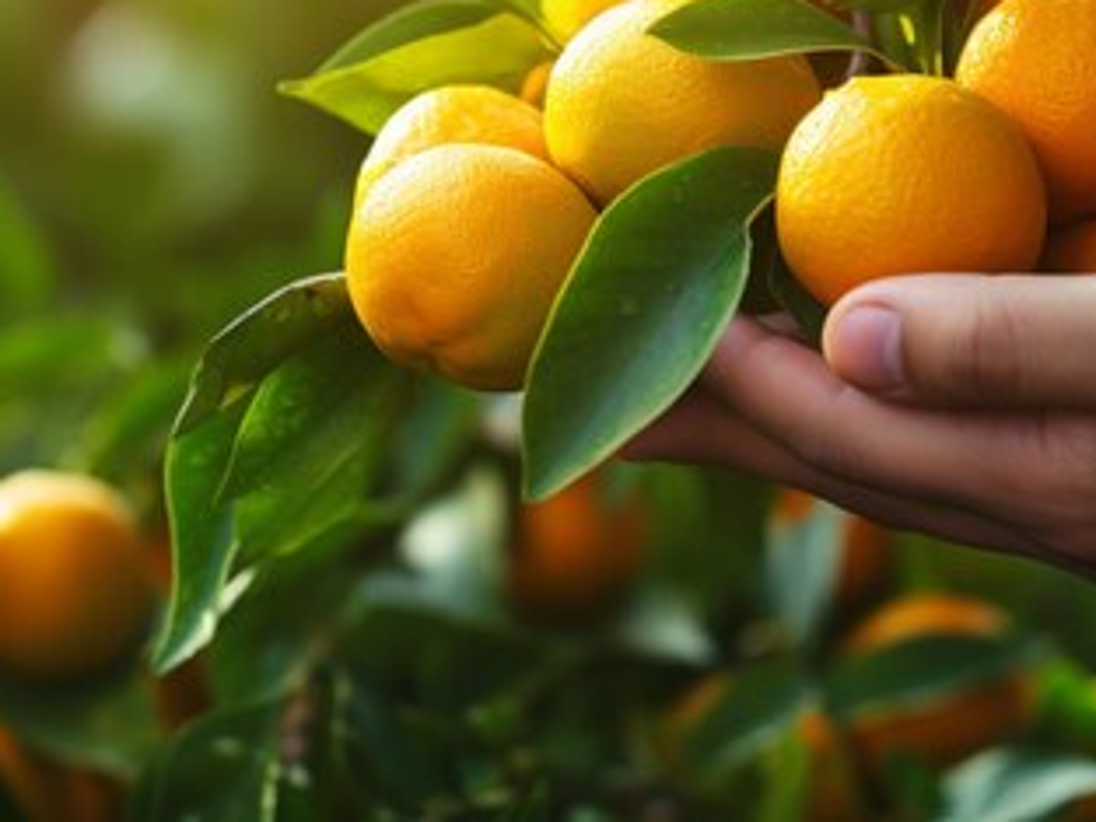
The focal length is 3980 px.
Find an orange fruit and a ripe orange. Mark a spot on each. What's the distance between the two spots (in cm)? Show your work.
Orange fruit: pixel (660, 99), depth: about 82.4 cm
Ripe orange: pixel (905, 187), depth: about 78.8 cm
Difference across the image: about 5.2 cm
Depth difference = 82.4 - 78.8 = 3.6 cm
Straight-line distance = sqrt(difference across the image^2 + depth difference^2) = sqrt(5.2^2 + 3.6^2) = 6.3 cm
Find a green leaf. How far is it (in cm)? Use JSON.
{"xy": [642, 309], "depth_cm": 79.9}
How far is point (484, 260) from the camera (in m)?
0.817
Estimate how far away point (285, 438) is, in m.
0.862
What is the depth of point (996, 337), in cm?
78.7
